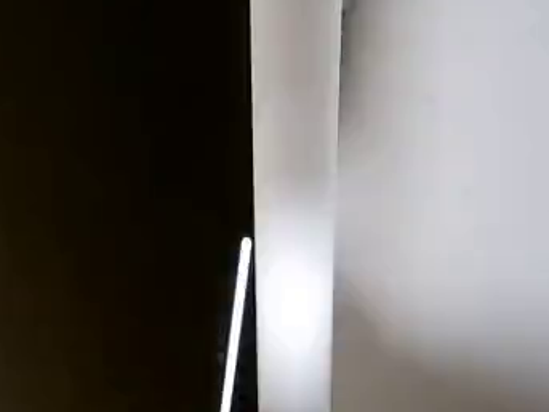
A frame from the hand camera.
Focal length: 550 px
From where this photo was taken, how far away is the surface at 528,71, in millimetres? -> 116mm from the camera.
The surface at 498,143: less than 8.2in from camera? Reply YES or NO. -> YES
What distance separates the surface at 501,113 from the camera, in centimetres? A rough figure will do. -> The camera is 12cm from the surface at 501,113.
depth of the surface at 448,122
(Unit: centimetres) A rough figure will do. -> It's 13cm away.
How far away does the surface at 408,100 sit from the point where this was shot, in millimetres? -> That's 127mm.
